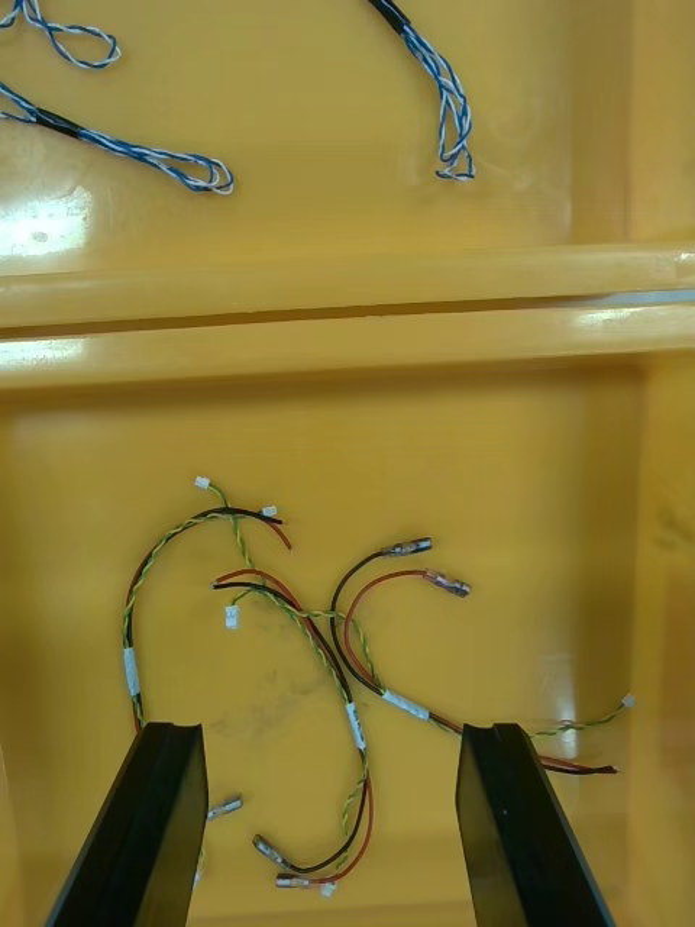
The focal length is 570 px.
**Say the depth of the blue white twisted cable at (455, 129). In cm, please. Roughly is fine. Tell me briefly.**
Depth: 22 centimetres.

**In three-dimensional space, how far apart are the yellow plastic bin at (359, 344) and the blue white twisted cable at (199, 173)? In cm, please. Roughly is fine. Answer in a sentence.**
They're about 11 centimetres apart.

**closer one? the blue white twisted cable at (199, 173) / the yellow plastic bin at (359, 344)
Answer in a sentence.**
That's the yellow plastic bin.

